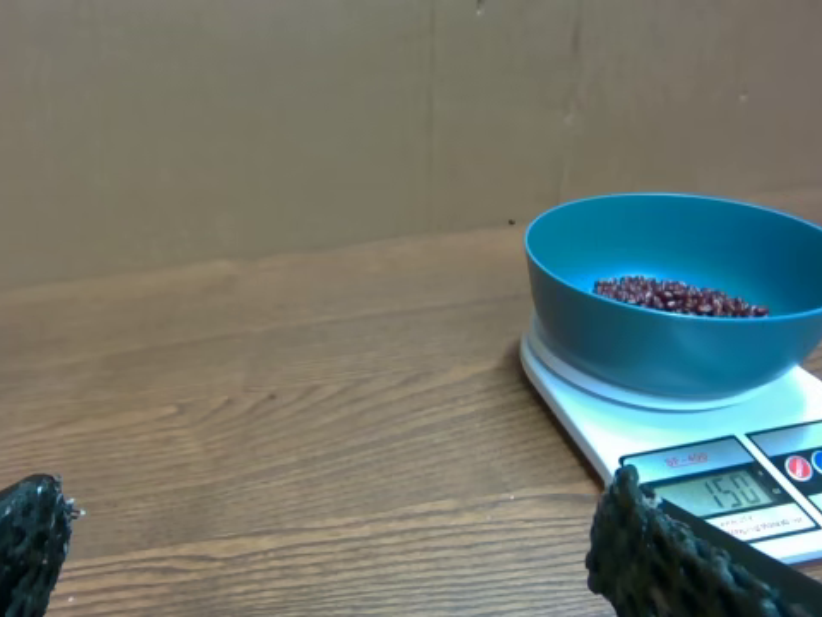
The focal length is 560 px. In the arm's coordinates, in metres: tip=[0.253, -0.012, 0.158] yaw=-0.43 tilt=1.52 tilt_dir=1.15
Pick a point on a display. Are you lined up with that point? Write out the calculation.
Display: at (726, 491)
Going straight down, the gripper lands: below the image
Offset right in the image ≈ 0.180 m
Offset up in the image ≈ 0.128 m
Image right, in the arm's axes = (cos(yaw), sin(yaw)) = (cos(-0.43), sin(-0.43)) = (0.909, -0.417)
Image up, in the arm's axes = (-sin(yaw), cos(yaw)) = (0.417, 0.909)
Move = offset right × image right + offset up × image up = 0.180 × (0.909, -0.417) + 0.128 × (0.417, 0.909) = (0.217, 0.041) m
Goal = tip + move = (0.253, -0.012) + (0.217, 0.041) = (0.470, 0.029) m
Distance to move = √(0.217² + 0.041²) = 0.221 m
Lined up (within 0.02 m)? 0.221 ≥ 0.02, so no
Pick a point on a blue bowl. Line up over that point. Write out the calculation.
Blue bowl: at (711, 242)
Going straight down, the gripper lands: below the image
Offset right in the image ≈ 0.245 m
Offset up in the image ≈ 0.283 m
Image right, in the arm's axes = (cos(yaw), sin(yaw)) = (cos(-0.43), sin(-0.43)) = (0.909, -0.417)
Image up, in the arm's axes = (-sin(yaw), cos(yaw)) = (0.417, 0.909)
Move = offset right × image right + offset up × image up = 0.245 × (0.909, -0.417) + 0.283 × (0.417, 0.909) = (0.341, 0.155) m
Goal = tip + move = (0.253, -0.012) + (0.341, 0.155) = (0.594, 0.143) m
Distance to move = √(0.341² + 0.155²) = 0.375 m
Already lined up (within 0.02 m)? 0.375 ≥ 0.02, so no
